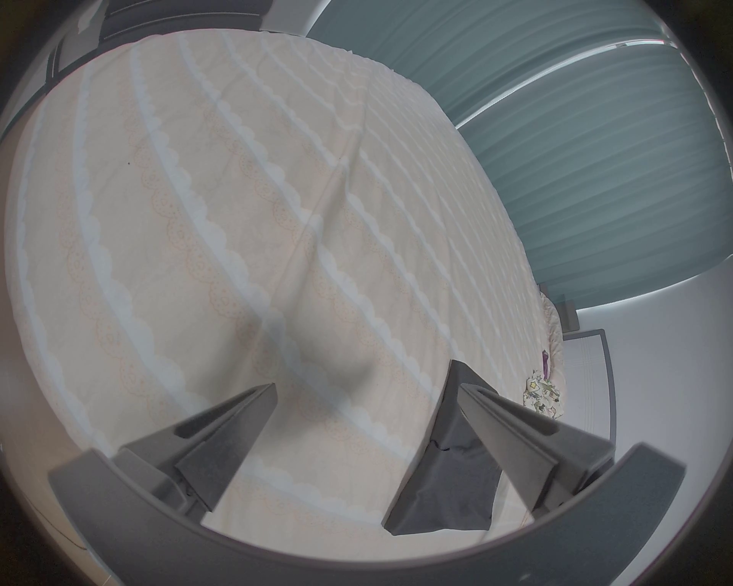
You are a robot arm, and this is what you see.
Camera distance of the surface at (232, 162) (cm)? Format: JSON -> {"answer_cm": 12.8}
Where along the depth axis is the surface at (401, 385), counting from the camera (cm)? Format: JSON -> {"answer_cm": 18.7}
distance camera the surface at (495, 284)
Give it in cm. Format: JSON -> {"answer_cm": 44.4}
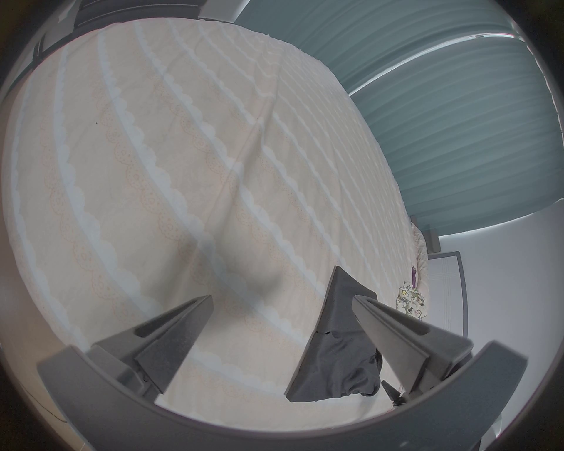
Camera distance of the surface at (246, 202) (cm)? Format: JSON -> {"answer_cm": 16.9}
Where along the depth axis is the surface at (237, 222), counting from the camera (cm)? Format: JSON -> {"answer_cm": 15.8}
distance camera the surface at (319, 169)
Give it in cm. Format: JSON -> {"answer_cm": 28.1}
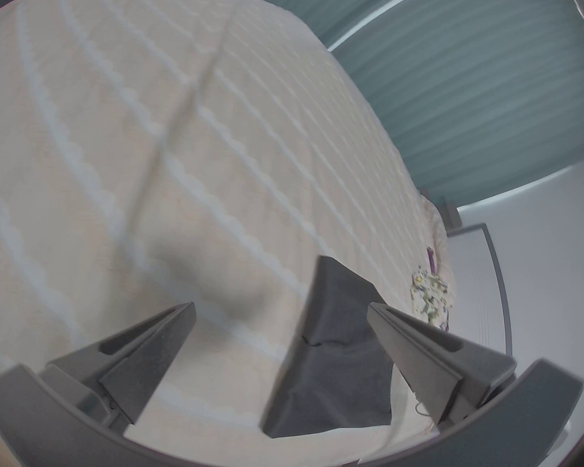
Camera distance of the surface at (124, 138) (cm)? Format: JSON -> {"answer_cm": 11.3}
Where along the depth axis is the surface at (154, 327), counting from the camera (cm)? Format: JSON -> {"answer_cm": 6.2}
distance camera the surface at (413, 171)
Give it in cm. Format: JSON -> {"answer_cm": 146.7}
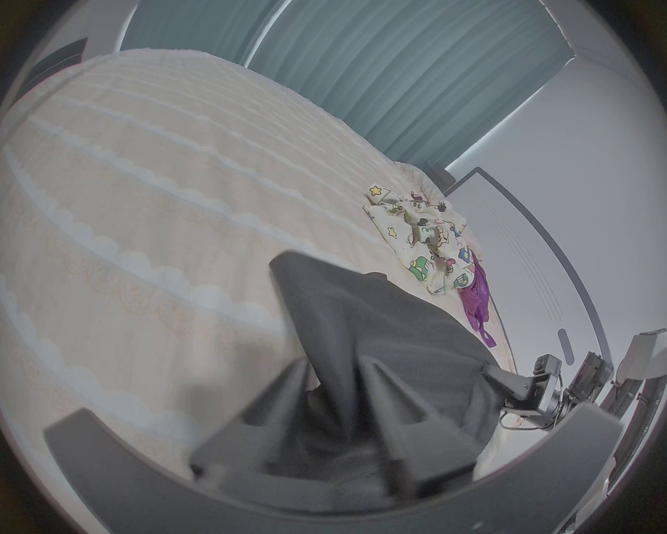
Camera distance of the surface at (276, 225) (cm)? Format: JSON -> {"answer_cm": 16.5}
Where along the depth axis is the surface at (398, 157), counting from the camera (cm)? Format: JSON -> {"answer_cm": 136.9}
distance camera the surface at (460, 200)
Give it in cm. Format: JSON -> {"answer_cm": 106.3}
